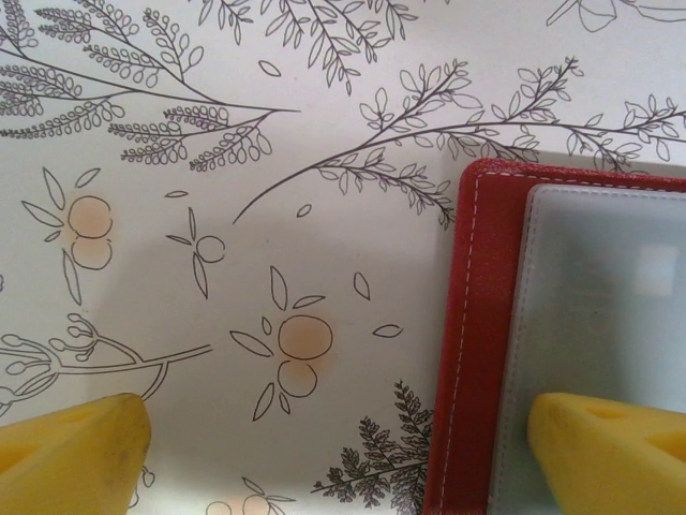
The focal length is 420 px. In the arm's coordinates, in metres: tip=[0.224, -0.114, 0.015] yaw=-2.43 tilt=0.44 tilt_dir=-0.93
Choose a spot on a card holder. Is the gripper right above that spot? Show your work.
Card holder: pixel (472, 323)
Going straight down, the gripper lands at: (353, 402)
Error right in the picture ≈ 0.026 m
Error up in the picture ≈ 0.020 m
Picture right, in the arm's axes = (cos(yaw), sin(yaw)) = (cos(-2.43), sin(-2.43)) = (-0.757, -0.653)
Picture up, in the arm's axes = (-sin(yaw), cos(yaw)) = (0.653, -0.757)
Move = error right × picture right + error up × picture up = 0.026 × (-0.757, -0.653) + 0.020 × (0.653, -0.757) = (-0.007, -0.032) m
Goal = tip + move = (0.224, -0.114) + (-0.007, -0.032) = (0.217, -0.146) m
Length of the move = √((-0.007)² + (-0.032)²) = 0.033 m
Lined up (within 0.02 m)? 0.033 ≥ 0.02, so no
